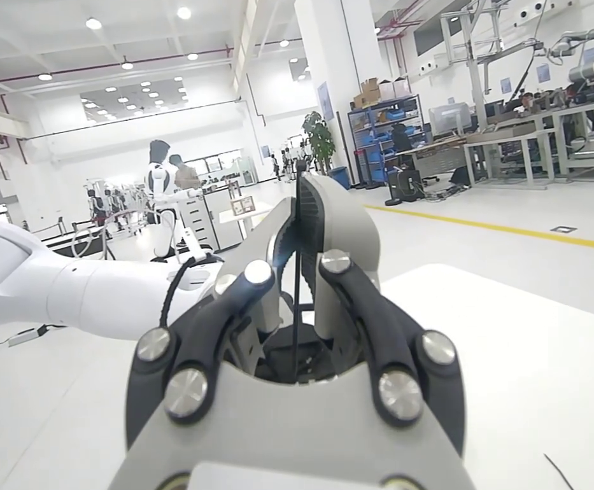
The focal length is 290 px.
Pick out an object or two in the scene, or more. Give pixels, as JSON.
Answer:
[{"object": "thin black zip tie", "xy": [298, 273]}]

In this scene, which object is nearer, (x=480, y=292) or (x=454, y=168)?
(x=480, y=292)

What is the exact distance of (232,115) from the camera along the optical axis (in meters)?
6.442

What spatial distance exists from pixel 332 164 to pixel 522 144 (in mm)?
2960

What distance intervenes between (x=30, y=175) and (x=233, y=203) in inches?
245.90

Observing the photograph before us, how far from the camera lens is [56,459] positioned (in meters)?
1.495

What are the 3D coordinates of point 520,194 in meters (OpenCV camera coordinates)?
(2.444, -0.576, 3.036)

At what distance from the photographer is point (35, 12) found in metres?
4.042

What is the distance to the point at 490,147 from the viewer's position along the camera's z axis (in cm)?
362.5

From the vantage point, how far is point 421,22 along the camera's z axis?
5.758 metres

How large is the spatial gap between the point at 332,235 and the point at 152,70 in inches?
315.04

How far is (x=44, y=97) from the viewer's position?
5.818m

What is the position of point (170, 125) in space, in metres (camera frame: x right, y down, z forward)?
(-2.982, -2.855, 6.259)

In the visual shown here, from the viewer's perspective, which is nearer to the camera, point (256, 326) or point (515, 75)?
point (256, 326)

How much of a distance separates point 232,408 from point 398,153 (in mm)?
4666

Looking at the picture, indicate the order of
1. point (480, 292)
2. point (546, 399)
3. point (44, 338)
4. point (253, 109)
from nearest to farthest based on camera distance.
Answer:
point (546, 399)
point (480, 292)
point (44, 338)
point (253, 109)

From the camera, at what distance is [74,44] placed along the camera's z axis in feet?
16.293

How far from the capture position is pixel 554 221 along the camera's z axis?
7.625ft
